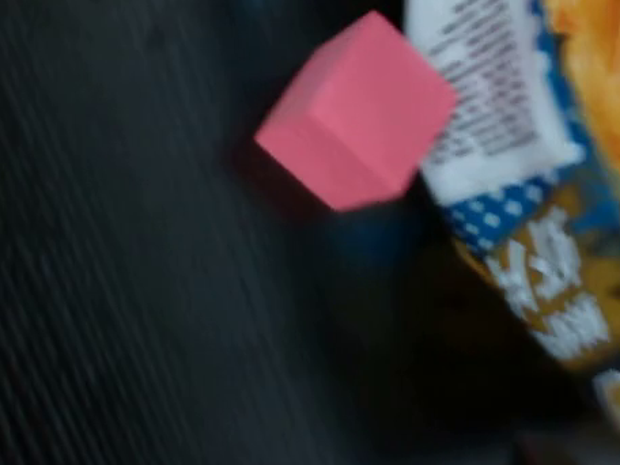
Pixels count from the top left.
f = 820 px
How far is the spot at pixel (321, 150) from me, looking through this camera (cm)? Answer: 23.0
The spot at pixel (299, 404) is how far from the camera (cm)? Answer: 24.7
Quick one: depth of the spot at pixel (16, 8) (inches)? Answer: 8.5
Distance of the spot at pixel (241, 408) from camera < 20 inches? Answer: yes
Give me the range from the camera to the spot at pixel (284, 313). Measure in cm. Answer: 24.7
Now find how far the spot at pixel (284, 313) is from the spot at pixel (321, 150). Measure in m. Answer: 0.051
